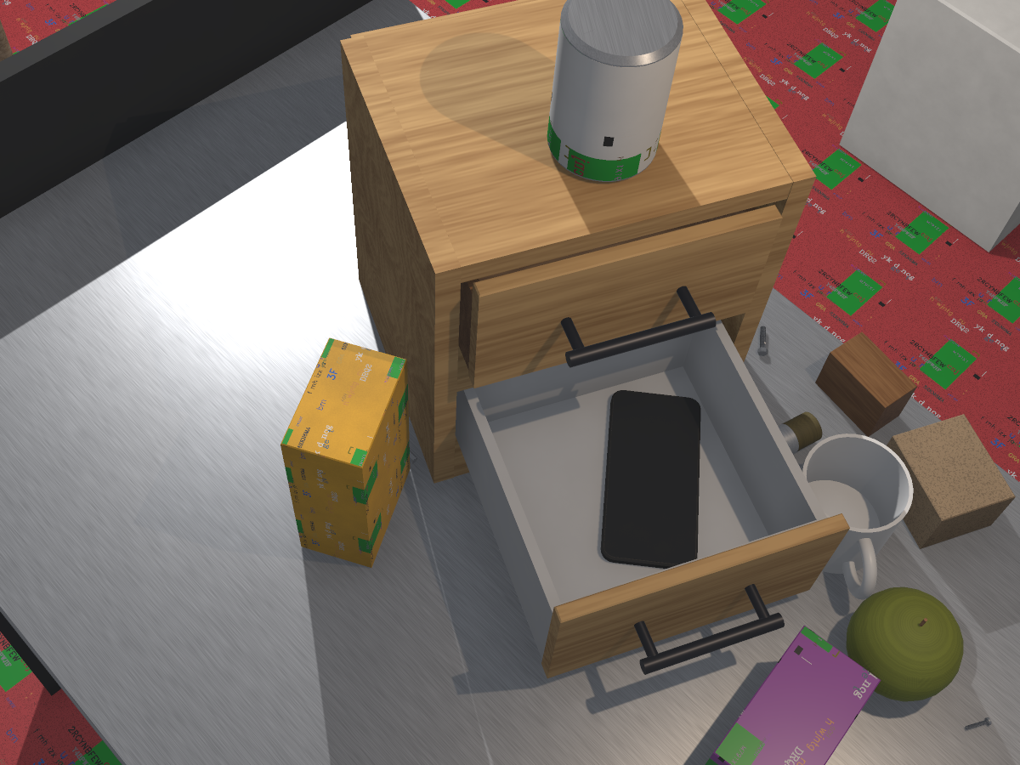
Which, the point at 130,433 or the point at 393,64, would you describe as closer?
the point at 393,64

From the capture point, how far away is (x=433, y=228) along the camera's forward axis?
80.0 centimetres

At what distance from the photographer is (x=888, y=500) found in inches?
39.26

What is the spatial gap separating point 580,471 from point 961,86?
1488mm

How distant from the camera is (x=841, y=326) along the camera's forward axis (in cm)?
224.7

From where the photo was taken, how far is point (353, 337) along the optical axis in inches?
42.93

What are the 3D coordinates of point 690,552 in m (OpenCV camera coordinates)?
(0.139, 0.131, 0.969)

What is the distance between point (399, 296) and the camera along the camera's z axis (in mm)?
936

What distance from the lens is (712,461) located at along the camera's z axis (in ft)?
3.354

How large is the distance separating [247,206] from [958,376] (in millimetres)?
1470

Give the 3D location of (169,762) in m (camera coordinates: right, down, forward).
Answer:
(-0.241, 0.268, 0.892)

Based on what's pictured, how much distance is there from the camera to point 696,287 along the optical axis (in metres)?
0.884

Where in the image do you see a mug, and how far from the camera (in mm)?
(863, 499), 1029 mm

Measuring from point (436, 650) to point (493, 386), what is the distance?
0.676ft

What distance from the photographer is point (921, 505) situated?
0.991m

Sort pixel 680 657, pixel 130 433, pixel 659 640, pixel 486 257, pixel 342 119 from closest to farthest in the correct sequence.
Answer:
pixel 486 257, pixel 680 657, pixel 659 640, pixel 130 433, pixel 342 119

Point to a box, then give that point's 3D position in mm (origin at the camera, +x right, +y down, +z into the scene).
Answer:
[348, 451], at (-108, 46, 844)

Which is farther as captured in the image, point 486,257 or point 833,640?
point 833,640

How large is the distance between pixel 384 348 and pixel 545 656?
0.317 m
